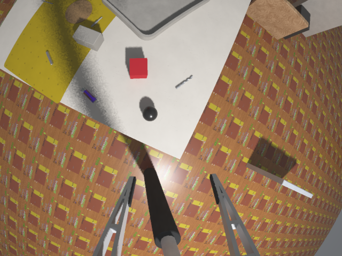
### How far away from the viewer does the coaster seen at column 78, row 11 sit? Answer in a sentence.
I'd say 0.39 m.

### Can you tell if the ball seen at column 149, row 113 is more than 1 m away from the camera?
nope

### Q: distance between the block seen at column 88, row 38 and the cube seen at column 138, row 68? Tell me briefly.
Approximately 0.16 m.

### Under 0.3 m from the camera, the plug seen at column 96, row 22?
nope

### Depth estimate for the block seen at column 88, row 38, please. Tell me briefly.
Somewhere near 0.36 m.

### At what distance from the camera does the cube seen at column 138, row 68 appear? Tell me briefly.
Close to 0.40 m.

